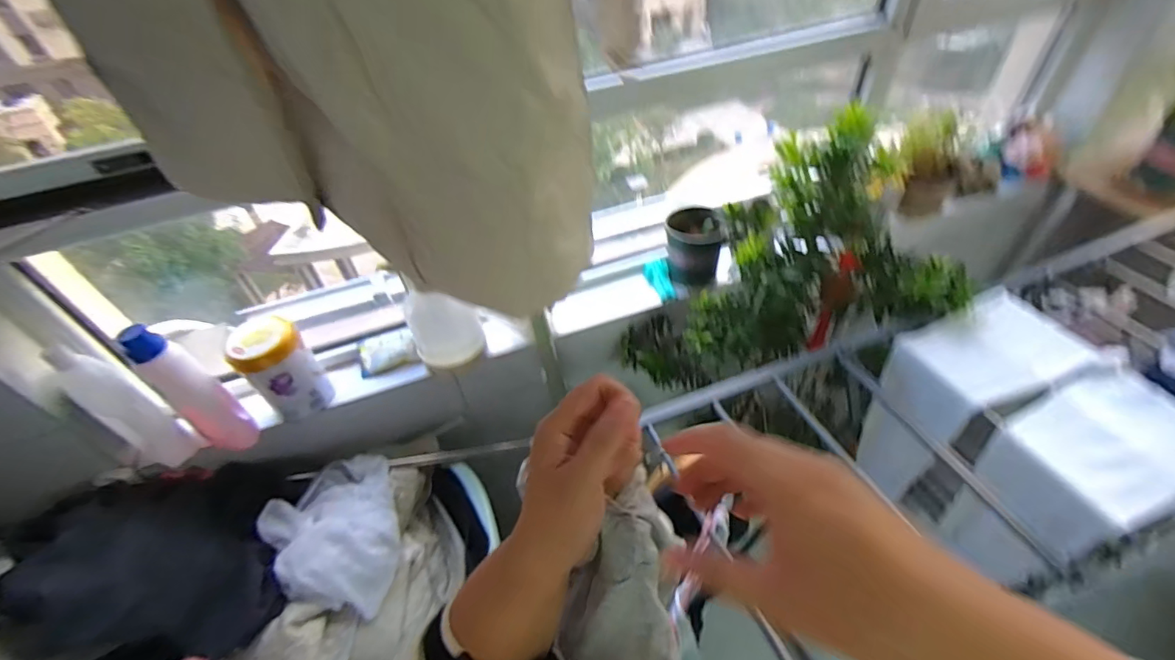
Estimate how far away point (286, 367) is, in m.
1.000
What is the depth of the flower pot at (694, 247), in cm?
125.9
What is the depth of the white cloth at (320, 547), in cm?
100.4
